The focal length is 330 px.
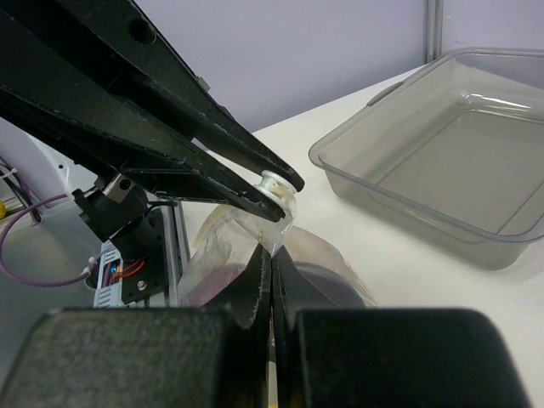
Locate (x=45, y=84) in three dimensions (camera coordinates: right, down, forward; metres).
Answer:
(-0.076, -0.041, 0.109)

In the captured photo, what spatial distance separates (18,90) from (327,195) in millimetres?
470

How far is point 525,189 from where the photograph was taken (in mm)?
450

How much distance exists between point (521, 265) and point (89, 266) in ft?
2.03

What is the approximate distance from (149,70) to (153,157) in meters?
0.04

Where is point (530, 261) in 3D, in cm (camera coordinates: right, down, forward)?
(28.9, 6.1, 37.2)

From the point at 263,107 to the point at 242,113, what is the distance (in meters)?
0.05

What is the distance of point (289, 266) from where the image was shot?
11.2cm

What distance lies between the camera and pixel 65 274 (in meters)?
0.56

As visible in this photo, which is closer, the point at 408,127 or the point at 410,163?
the point at 410,163

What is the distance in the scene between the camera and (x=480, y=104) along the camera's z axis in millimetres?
614

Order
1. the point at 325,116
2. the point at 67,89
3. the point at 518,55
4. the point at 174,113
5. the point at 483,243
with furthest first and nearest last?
the point at 325,116
the point at 518,55
the point at 483,243
the point at 174,113
the point at 67,89

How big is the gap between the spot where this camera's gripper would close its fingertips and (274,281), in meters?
0.05

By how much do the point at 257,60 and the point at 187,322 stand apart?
76.7 cm

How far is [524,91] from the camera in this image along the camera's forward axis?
0.57 meters

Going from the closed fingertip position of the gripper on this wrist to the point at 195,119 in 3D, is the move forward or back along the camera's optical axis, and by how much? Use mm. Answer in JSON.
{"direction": "back", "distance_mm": 24}

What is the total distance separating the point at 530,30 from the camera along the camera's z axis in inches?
23.55

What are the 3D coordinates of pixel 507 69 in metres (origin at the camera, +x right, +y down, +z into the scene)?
(0.410, -0.244, 0.580)

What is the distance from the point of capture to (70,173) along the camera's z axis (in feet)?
1.40

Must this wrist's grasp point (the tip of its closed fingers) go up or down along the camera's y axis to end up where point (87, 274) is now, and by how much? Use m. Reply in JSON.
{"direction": "down", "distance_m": 0.091}

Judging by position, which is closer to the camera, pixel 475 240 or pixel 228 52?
pixel 475 240

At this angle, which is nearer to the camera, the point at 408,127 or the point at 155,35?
the point at 155,35

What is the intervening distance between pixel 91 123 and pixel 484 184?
1.687ft

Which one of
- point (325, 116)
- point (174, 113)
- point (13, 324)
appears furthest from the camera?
point (325, 116)

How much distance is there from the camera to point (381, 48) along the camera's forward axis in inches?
31.49

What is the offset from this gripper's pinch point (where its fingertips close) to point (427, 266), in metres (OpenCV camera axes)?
(0.186, 0.052, 0.252)

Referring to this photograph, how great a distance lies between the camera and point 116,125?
0.12 meters
